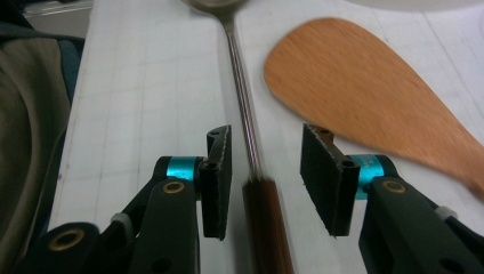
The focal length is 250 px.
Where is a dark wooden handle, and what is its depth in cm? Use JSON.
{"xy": [271, 254], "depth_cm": 11.8}
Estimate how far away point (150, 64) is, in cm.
17.7
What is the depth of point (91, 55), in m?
0.19
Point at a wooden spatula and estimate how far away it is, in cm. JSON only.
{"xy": [338, 77], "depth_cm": 14.7}
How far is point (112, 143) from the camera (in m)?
0.15
